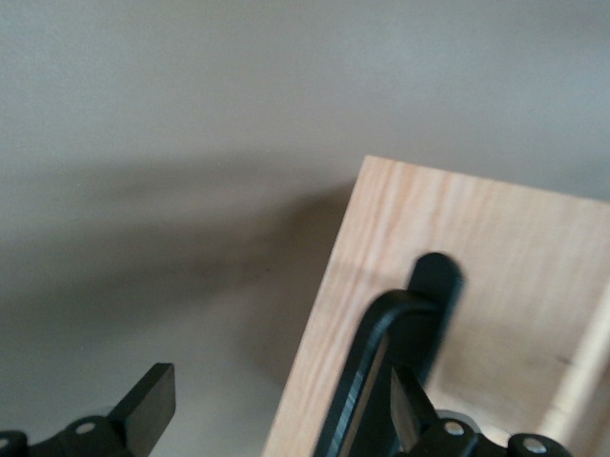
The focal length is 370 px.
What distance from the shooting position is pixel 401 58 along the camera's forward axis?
42.3 centimetres

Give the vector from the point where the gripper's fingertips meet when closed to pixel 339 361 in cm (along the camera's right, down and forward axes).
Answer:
(3.0, 1.8, 4.0)

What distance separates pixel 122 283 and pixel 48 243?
0.227ft

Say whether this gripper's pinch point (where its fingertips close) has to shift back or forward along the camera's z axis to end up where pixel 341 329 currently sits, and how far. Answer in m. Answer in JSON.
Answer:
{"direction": "forward", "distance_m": 0.045}

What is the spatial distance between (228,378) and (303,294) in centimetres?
13.1

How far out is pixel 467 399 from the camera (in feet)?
0.530

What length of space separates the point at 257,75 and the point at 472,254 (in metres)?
0.270

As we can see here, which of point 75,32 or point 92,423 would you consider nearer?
point 92,423

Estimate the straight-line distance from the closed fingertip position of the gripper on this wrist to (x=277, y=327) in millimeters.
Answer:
287

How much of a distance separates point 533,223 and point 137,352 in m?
0.361

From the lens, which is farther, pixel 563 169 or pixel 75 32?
pixel 563 169

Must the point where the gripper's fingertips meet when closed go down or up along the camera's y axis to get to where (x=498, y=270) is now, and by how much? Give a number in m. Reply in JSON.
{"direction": "up", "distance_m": 0.036}

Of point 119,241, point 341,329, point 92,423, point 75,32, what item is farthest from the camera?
point 119,241

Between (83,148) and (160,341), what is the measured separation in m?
0.199

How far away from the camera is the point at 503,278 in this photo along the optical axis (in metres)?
0.162

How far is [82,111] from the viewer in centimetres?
29.2

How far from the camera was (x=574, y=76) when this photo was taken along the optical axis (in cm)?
59.4

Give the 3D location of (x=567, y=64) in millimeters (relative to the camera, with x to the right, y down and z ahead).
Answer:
(406, -265, 574)

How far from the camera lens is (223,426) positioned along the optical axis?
1.469 feet

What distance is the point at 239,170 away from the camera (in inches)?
14.47

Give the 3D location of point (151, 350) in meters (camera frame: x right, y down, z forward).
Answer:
(-0.159, 0.119, 0.374)

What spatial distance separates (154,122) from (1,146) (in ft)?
0.361

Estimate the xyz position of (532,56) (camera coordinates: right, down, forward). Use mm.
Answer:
(324, -255, 530)

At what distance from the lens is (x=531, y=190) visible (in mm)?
162

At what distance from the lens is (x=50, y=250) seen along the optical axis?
1.007 feet

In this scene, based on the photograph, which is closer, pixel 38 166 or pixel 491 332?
pixel 491 332

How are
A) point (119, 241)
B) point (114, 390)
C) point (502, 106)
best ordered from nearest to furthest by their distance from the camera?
point (119, 241), point (114, 390), point (502, 106)
